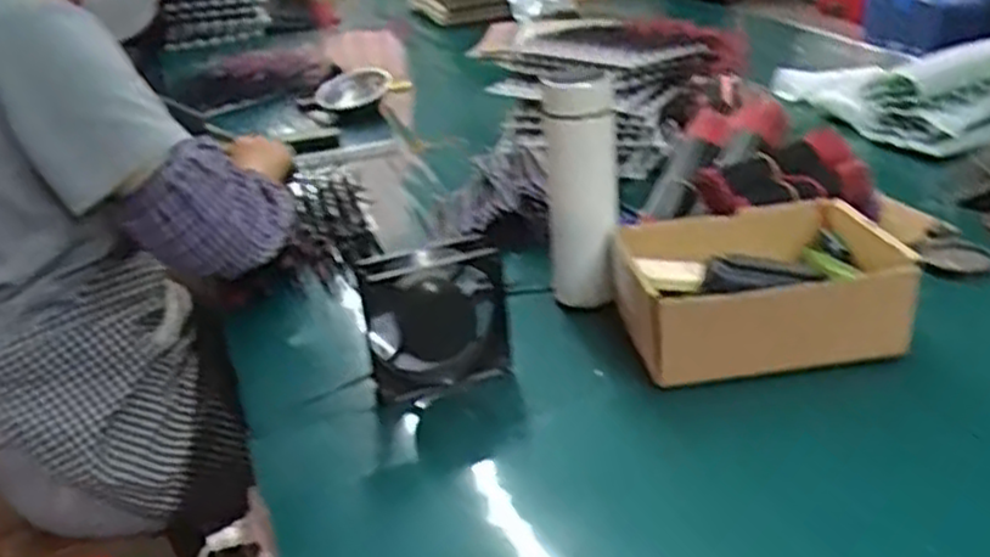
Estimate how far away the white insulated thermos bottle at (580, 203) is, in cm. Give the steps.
Endpoints: (576, 71), (589, 309)
Actual size ≈ 22.9 cm
Size in pixels = √((589 − 576)² + (309 − 71)²) = 238 px
Focal length ≈ 870 px
Distance = focal length × actual size ÷ size in pixels = 870 × 22.9 ÷ 238 = 83.7 cm
